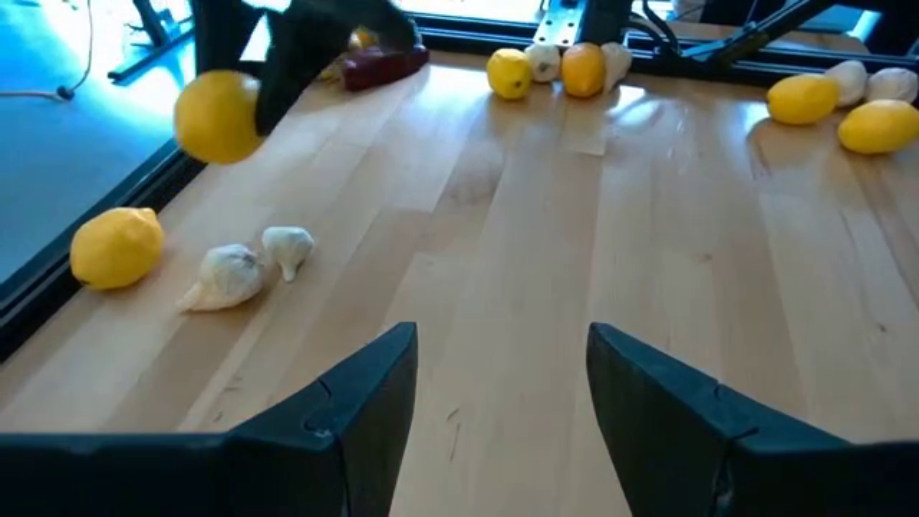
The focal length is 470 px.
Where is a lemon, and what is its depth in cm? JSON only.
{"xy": [117, 244], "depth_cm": 33.8}
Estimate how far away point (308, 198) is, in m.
0.425
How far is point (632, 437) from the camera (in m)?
0.083
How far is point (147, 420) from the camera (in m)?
0.288
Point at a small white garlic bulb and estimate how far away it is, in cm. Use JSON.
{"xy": [850, 73], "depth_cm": 48.8}
